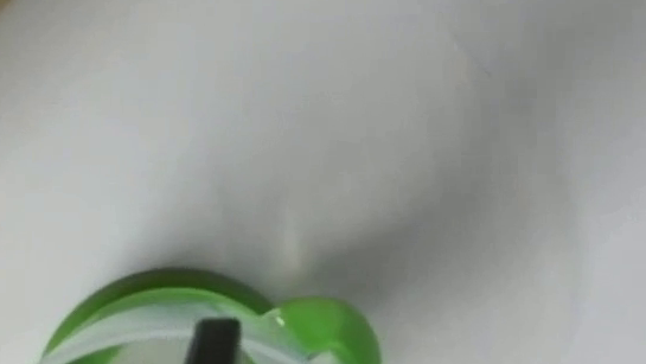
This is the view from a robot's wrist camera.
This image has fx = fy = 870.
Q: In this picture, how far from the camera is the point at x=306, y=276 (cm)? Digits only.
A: 23.6
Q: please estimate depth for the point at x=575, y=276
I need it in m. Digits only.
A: 0.247
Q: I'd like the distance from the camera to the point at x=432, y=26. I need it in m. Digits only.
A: 0.231
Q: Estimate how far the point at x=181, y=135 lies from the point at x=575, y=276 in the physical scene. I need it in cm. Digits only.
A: 11.7
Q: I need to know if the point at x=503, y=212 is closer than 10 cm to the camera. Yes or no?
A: No
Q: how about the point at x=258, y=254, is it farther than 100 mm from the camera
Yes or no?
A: Yes
